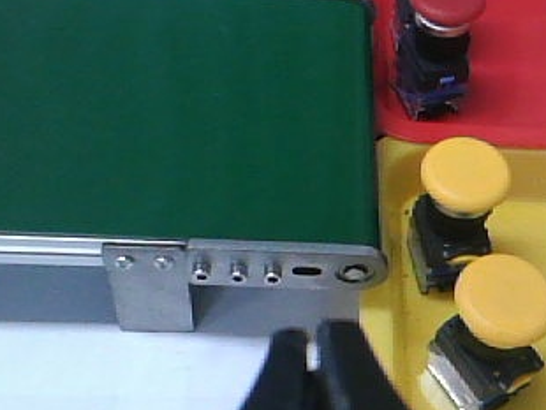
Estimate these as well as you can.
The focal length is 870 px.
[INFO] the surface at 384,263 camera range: 13.6 inches
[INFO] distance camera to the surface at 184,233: 13.6 inches
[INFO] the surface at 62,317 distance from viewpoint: 15.9 inches
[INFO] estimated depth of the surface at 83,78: 15.5 inches
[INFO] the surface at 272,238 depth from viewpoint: 13.5 inches
